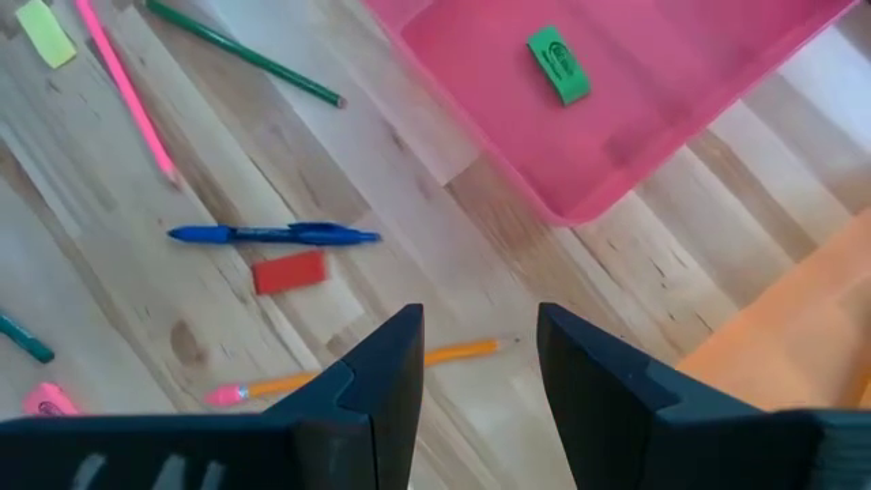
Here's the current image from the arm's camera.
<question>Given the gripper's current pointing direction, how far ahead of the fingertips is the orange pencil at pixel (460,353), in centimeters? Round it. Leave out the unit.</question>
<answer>14</answer>
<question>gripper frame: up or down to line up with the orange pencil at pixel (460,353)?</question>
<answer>down</answer>
